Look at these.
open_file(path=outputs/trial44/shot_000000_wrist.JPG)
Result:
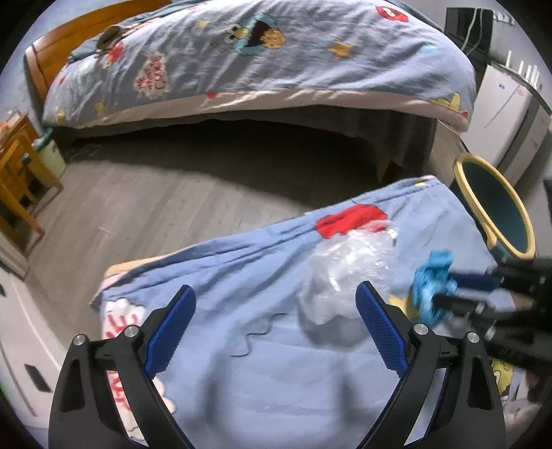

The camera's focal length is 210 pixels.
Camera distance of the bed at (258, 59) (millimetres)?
361 mm.

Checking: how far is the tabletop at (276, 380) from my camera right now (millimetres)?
145 mm.

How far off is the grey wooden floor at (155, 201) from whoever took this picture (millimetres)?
559 mm.

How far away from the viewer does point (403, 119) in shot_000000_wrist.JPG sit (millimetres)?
368 mm.

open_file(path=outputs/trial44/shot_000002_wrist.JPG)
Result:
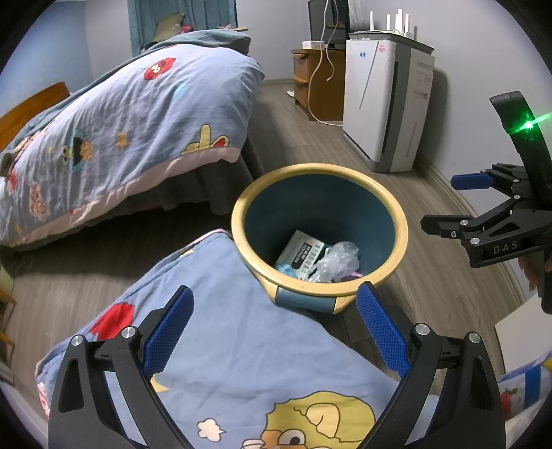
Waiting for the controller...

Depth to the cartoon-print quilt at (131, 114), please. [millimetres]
316 mm.

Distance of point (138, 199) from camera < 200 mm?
No.

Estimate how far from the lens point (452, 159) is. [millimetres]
605 mm.

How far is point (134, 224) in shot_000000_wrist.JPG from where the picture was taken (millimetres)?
513 mm.

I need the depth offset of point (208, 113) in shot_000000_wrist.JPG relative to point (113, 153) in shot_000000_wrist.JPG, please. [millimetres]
-212 mm.

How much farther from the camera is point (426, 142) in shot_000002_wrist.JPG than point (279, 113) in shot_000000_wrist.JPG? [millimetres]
258 mm.

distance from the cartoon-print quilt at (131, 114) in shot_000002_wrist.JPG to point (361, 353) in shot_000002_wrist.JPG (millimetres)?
705 mm.

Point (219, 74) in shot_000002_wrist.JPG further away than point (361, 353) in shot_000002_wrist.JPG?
No.

